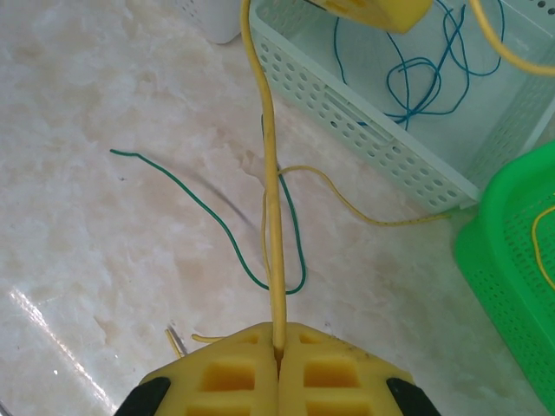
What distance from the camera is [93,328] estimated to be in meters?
0.27

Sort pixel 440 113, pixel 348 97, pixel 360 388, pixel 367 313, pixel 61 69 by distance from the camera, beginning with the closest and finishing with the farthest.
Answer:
1. pixel 360 388
2. pixel 348 97
3. pixel 367 313
4. pixel 61 69
5. pixel 440 113

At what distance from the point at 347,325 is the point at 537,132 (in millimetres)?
227

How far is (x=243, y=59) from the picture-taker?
361 millimetres

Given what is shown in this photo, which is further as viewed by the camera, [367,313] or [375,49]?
[375,49]

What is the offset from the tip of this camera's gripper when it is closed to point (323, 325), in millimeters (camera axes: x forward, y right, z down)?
(203, 40, 64)

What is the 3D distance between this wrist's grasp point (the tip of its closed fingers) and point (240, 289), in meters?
0.21

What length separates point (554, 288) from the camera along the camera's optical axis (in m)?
0.32

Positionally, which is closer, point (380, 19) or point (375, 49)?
point (380, 19)

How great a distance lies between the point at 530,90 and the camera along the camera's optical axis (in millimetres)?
356

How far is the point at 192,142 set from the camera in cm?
32.8

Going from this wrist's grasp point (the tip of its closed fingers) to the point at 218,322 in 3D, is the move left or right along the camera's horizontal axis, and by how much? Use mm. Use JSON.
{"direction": "left", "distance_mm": 51}

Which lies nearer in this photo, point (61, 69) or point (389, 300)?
point (389, 300)

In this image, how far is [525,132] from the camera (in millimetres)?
291

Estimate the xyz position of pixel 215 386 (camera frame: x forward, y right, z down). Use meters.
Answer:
(0.072, -0.013, 0.037)

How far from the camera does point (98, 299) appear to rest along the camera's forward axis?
0.28m

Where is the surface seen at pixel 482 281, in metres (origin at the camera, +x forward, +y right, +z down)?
(0.284, 0.172, 0.058)

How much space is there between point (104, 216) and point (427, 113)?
34.0cm

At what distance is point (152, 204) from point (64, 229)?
0.247 feet

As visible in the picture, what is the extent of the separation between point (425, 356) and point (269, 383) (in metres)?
0.29

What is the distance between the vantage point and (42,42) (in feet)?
1.11

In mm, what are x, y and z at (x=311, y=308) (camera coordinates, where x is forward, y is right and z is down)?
(299, 30, 84)

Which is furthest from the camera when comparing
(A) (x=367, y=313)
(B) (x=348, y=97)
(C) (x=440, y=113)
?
(C) (x=440, y=113)

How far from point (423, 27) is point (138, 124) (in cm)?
34.4

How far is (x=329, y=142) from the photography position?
1.137 feet

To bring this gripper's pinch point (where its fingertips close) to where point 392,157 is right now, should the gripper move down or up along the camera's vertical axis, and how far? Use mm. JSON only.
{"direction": "up", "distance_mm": 83}

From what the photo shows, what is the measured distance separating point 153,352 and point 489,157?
13.58 inches
